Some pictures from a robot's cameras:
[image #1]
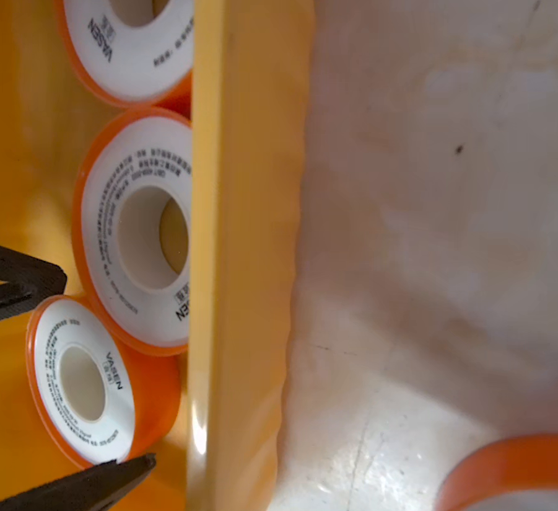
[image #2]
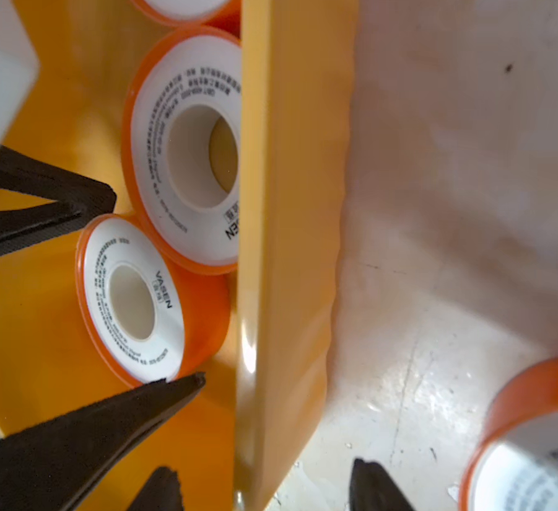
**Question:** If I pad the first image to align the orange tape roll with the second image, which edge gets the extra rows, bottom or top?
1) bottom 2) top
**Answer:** 1)

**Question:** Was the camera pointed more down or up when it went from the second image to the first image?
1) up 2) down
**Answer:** 1)

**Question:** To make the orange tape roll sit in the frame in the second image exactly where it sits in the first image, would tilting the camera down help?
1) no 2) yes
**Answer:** 1)

